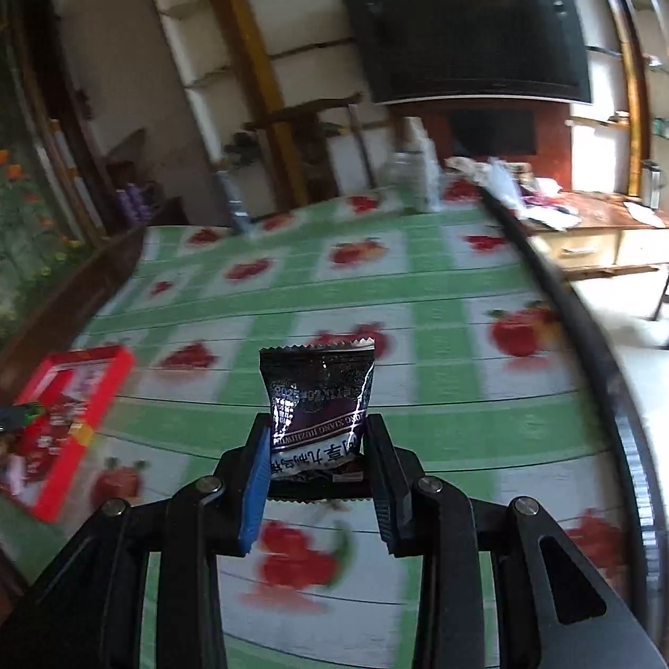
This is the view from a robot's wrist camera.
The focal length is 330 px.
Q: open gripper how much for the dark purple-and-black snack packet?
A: 34 millimeters.
